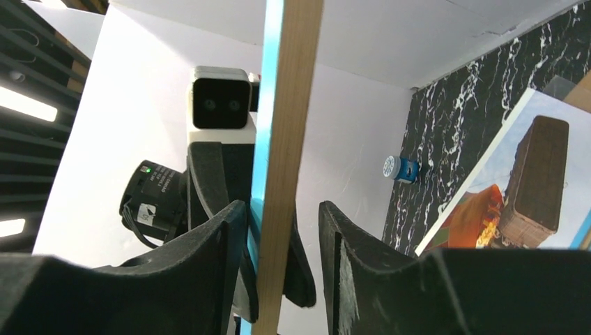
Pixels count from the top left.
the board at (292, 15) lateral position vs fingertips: Right 7 millimetres
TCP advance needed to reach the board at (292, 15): 26 millimetres
